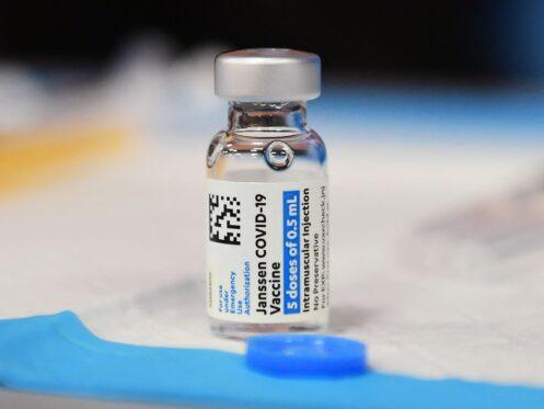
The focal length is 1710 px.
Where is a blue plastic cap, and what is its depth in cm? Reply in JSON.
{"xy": [305, 355], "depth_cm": 21.0}
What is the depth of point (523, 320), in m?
0.24
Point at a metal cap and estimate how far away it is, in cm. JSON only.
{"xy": [267, 75], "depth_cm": 21.9}
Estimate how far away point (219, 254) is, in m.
0.23
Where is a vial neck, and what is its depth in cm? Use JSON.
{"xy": [267, 116], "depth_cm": 22.8}
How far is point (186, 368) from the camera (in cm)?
21.2
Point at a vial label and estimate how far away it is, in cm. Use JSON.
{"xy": [267, 250], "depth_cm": 22.2}
